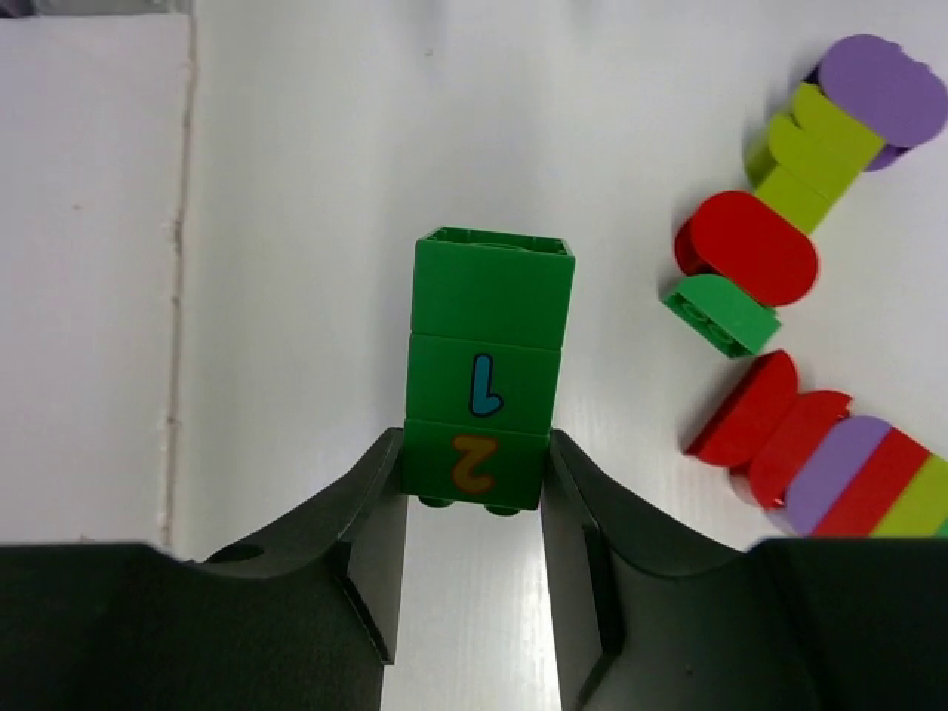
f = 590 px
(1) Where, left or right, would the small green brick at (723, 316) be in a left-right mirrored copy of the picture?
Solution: Left
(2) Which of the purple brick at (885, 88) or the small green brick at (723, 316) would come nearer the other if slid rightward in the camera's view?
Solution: The small green brick
